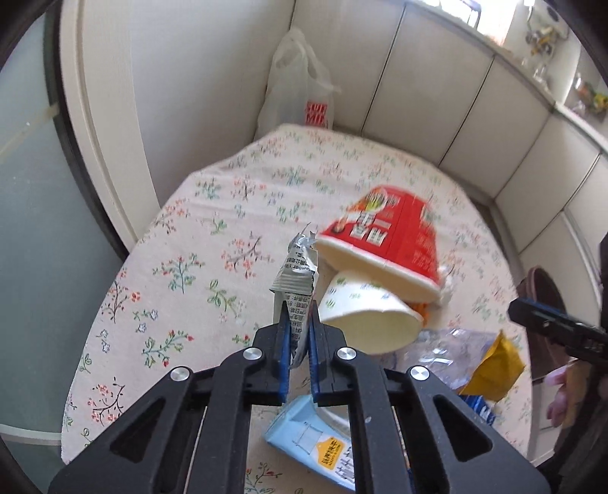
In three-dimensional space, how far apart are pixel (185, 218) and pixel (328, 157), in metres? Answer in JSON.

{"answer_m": 0.270}

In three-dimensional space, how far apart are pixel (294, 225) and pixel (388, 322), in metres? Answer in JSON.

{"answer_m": 0.169}

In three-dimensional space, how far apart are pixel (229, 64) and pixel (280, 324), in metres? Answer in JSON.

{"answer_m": 0.636}

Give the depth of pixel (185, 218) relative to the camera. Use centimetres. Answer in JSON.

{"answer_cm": 26.2}

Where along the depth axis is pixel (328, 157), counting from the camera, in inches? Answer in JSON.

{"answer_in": 15.7}

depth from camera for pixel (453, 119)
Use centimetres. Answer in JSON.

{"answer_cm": 71.8}

